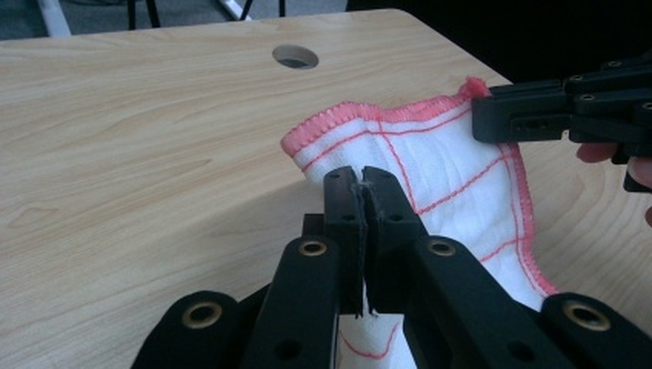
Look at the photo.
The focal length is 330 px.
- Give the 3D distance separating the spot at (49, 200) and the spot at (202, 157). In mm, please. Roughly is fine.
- 89 mm
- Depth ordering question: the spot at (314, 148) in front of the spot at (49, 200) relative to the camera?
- yes
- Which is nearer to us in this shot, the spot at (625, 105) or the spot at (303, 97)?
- the spot at (625, 105)
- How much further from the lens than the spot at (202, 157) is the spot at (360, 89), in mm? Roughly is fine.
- 101 mm
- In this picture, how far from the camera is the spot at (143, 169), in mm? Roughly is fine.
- 218 mm
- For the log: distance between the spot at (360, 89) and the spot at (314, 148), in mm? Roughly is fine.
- 252 mm
